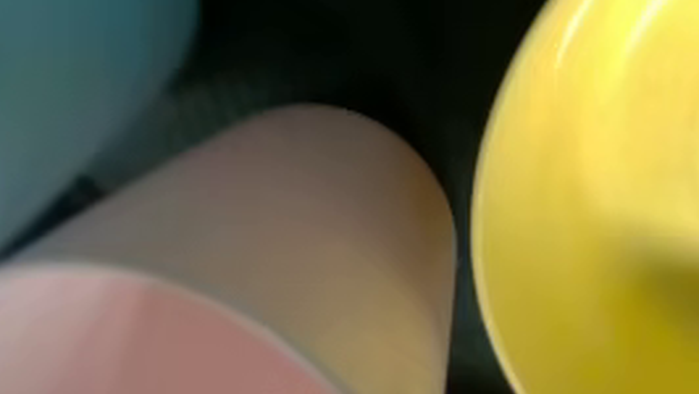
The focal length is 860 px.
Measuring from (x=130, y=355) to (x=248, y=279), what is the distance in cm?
5.7

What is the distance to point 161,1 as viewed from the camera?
0.15 m

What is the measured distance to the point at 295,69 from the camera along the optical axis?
175 millimetres

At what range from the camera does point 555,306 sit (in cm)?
14.4

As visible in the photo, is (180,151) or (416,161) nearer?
(416,161)

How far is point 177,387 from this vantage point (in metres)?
0.15

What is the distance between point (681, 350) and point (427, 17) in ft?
0.26

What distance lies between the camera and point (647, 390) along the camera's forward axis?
15.0cm

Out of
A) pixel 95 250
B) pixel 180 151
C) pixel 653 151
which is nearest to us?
pixel 95 250

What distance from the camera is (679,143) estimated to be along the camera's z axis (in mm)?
154

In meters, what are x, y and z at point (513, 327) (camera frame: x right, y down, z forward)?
(0.025, 0.020, 0.130)

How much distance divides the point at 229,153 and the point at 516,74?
0.05m

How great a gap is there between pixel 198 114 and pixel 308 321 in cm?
9.5

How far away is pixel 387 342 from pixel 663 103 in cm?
7.3

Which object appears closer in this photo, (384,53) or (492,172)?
(492,172)

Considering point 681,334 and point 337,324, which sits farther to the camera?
point 681,334

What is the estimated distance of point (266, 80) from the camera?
0.18 m

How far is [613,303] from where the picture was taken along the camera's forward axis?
158mm

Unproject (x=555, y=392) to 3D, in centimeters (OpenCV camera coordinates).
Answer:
(3.3, 3.1, 13.5)

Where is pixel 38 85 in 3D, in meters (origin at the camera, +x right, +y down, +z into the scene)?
(-0.040, -0.014, 0.109)

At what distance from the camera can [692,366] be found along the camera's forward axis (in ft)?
0.52

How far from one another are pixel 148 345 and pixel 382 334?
0.188 feet

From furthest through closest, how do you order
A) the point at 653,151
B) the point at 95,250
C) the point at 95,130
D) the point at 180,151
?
the point at 180,151
the point at 653,151
the point at 95,130
the point at 95,250
